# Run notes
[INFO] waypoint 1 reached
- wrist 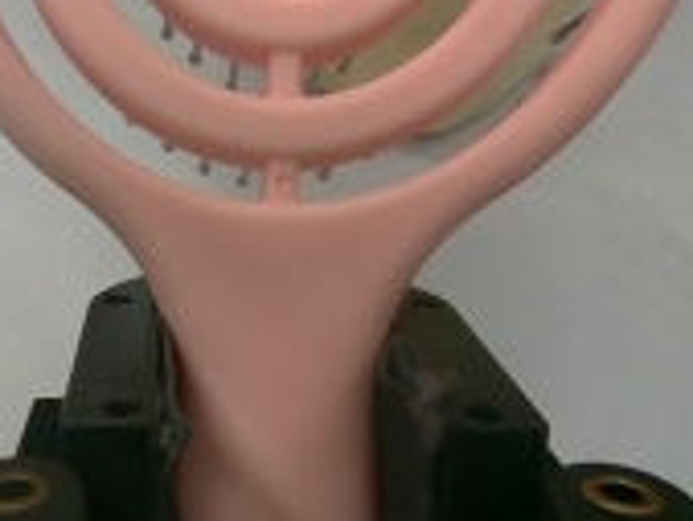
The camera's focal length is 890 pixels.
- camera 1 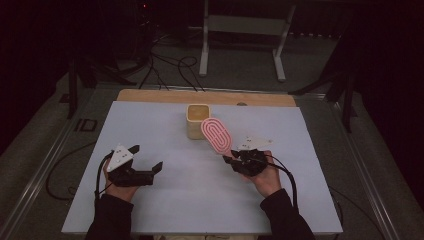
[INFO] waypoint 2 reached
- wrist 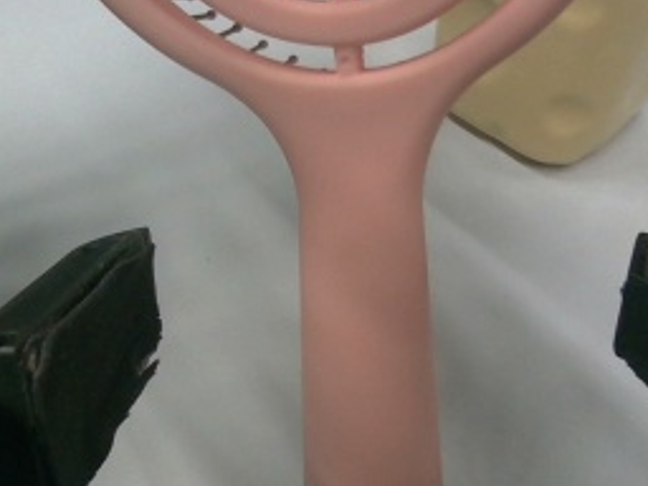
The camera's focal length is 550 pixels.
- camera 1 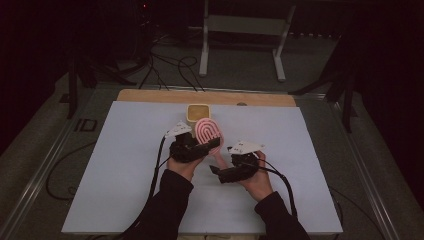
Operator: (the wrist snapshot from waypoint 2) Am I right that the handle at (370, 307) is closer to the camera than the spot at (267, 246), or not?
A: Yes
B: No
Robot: A
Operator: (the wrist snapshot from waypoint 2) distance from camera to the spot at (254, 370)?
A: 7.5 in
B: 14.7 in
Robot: A
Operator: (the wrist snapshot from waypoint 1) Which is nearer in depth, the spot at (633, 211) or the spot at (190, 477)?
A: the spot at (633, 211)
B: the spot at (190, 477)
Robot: B
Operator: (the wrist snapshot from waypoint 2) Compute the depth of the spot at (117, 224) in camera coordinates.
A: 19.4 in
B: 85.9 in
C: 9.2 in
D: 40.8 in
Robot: C
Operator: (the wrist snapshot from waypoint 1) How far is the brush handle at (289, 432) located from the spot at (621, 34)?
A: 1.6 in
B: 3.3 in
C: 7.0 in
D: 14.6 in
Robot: A
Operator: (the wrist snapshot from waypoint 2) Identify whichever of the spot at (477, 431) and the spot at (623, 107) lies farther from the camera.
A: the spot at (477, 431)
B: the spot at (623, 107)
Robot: B
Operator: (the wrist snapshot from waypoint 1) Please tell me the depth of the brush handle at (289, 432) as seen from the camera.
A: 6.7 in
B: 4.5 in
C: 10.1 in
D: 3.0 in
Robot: D
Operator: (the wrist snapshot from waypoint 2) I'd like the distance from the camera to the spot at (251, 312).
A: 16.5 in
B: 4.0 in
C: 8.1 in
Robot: C
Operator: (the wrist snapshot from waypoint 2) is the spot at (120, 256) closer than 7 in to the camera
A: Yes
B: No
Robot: A
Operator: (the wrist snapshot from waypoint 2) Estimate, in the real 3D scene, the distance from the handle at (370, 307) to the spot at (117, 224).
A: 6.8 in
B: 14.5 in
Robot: A
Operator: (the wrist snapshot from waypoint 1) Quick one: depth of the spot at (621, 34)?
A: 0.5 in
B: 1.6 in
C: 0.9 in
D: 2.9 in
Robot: D
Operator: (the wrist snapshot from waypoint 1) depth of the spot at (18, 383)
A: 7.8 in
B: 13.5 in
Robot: A
